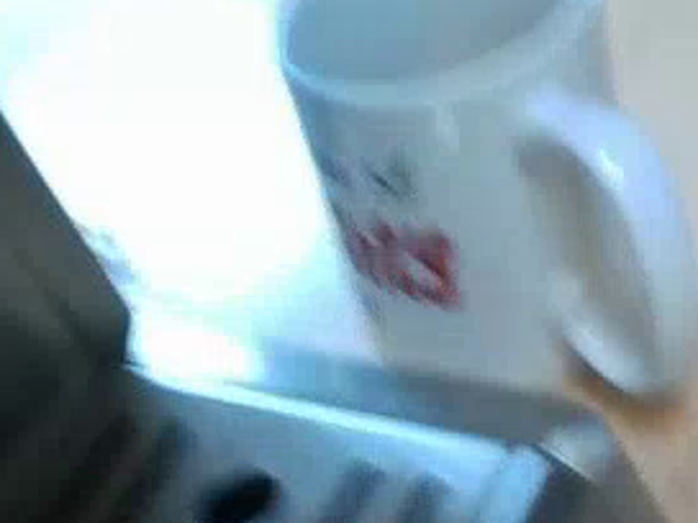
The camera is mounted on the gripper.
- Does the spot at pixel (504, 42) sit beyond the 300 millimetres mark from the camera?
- yep
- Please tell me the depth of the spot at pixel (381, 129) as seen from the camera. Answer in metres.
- 0.359 metres
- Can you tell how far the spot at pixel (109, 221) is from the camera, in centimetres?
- 51.6 centimetres
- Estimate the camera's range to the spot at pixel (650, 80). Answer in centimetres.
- 50.1 centimetres
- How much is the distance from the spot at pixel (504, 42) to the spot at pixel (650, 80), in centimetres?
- 10.0 centimetres
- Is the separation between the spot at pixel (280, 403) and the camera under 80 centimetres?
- yep
